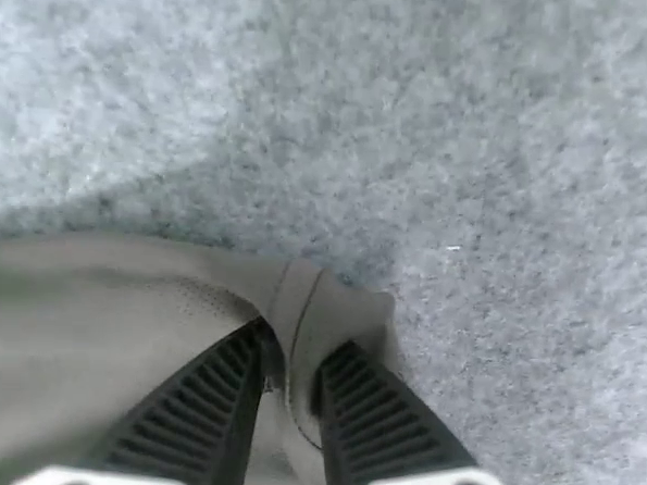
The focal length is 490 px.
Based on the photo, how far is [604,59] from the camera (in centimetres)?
11.7

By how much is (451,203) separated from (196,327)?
0.261 feet

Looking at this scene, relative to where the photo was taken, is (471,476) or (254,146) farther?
(254,146)

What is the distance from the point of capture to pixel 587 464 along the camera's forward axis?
0.520ft

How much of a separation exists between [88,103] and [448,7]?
0.09 metres

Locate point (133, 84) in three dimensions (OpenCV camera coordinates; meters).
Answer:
(-0.048, -0.040, 0.125)

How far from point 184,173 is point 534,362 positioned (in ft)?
0.38

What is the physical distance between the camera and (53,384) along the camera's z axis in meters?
0.15

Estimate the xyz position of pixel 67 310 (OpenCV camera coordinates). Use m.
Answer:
(-0.073, 0.019, 0.140)

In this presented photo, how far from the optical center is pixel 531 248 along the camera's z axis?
0.13 m

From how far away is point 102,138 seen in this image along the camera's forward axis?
0.425ft

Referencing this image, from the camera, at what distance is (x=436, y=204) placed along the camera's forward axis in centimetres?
13.1

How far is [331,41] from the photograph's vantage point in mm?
119

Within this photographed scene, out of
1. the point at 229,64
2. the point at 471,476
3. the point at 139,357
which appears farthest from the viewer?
the point at 139,357

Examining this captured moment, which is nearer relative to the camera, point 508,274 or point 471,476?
point 471,476

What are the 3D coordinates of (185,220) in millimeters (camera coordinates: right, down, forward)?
(-38, -6, 135)

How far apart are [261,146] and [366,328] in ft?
0.18

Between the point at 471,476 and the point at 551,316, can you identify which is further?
the point at 551,316

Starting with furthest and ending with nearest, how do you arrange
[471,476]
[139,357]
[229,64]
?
[139,357]
[229,64]
[471,476]

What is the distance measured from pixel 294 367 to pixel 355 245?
0.121ft

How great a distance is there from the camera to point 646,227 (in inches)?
5.14

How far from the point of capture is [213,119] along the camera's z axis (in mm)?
127

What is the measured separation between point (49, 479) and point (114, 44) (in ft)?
0.32
